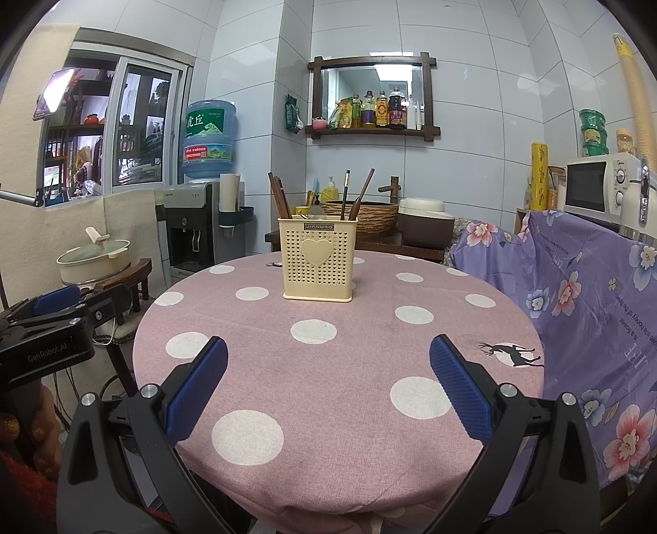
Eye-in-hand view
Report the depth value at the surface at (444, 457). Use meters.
The surface at (444, 457) appears at a camera distance of 0.160m.
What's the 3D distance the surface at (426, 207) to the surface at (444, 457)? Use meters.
The vector from the surface at (426, 207) to the surface at (444, 457) has a length of 0.862m.
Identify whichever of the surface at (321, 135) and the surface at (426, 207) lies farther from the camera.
Measured from the camera, the farther of the surface at (321, 135) and the surface at (426, 207) is the surface at (321, 135).
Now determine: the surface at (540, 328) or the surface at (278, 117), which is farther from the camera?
Of the surface at (540, 328) and the surface at (278, 117), the more distant from the viewpoint is the surface at (278, 117).
